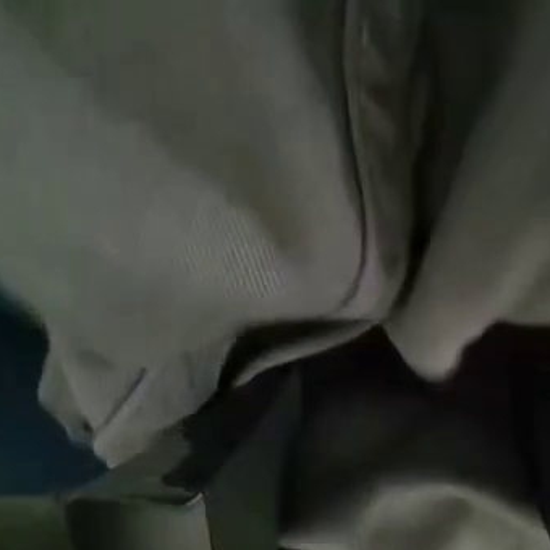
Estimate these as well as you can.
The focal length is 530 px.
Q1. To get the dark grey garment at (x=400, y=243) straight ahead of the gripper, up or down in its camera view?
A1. Up

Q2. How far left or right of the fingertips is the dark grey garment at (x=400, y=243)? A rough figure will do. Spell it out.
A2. Left by three millimetres

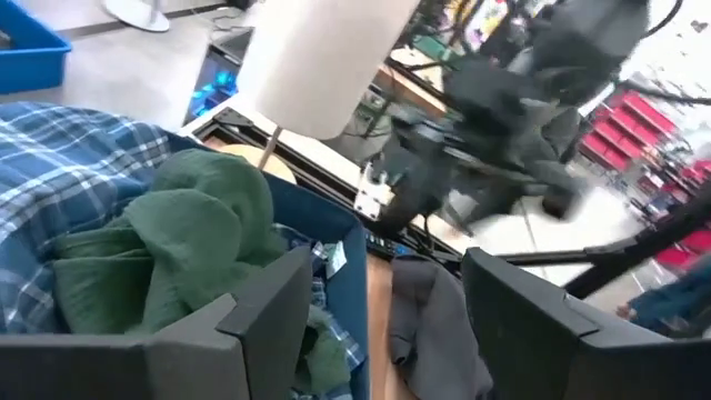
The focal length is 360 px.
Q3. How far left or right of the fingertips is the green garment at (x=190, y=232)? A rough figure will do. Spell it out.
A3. Left by one hundred thirty-five millimetres

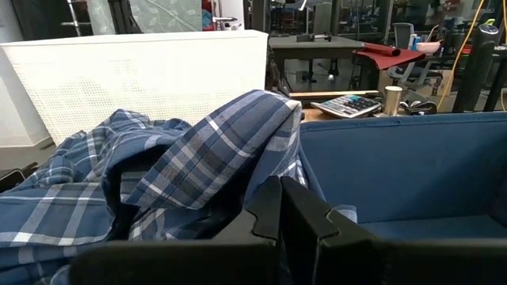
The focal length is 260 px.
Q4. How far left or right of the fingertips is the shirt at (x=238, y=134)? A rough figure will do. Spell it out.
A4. Left by seventeen millimetres

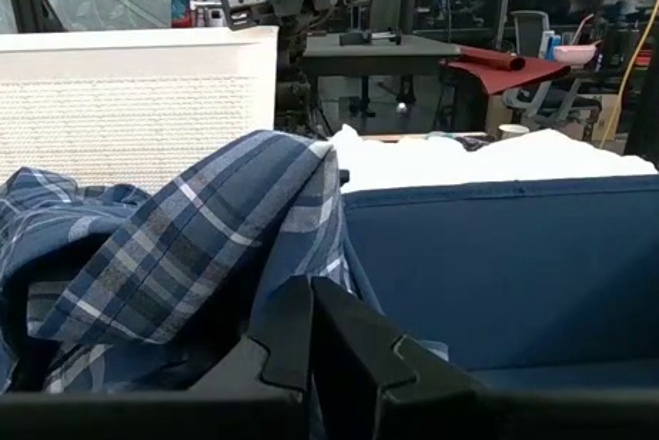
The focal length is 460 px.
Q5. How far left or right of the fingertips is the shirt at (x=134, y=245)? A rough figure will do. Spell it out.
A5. Left by forty-three millimetres

